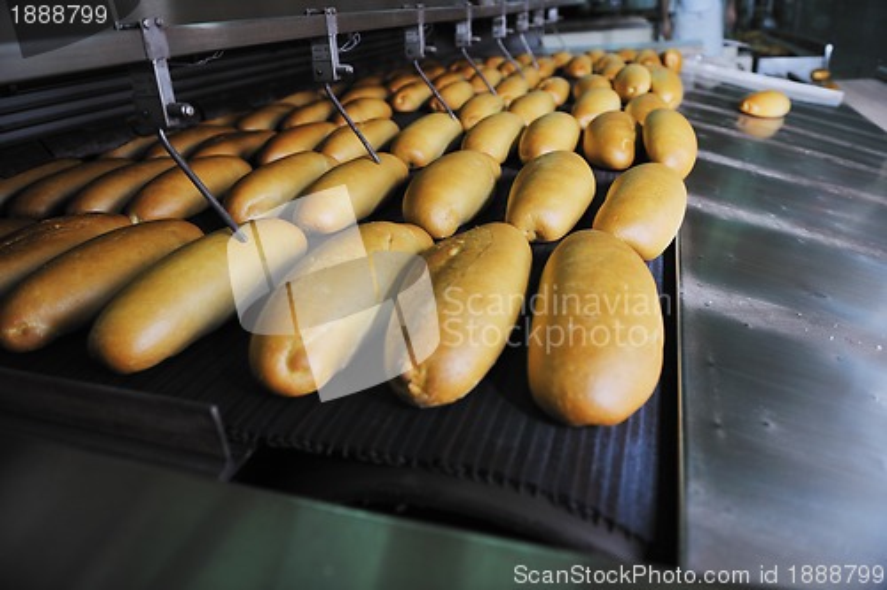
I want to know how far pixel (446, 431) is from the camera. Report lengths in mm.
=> 488
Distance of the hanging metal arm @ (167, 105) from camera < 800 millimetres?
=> Yes
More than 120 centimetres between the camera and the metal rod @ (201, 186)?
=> No
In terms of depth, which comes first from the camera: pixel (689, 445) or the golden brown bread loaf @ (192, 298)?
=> pixel (689, 445)
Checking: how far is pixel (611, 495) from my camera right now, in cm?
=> 44.3
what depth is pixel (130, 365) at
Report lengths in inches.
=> 21.3
